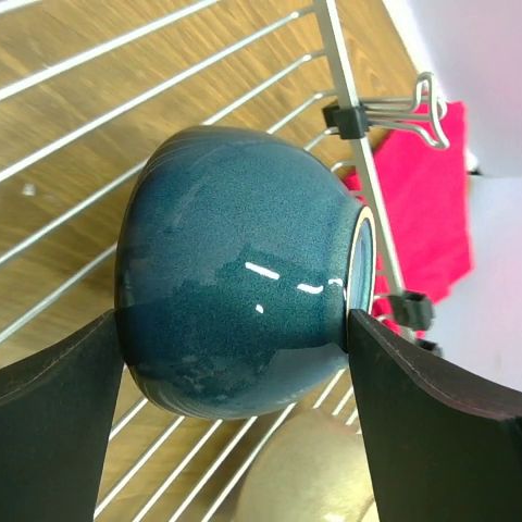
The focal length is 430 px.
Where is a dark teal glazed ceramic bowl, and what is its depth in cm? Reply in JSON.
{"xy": [245, 261], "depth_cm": 12.7}
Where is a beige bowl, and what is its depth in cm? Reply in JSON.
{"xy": [310, 475], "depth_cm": 25.2}
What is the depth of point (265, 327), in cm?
12.8
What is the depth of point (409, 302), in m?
0.318
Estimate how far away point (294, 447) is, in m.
0.267
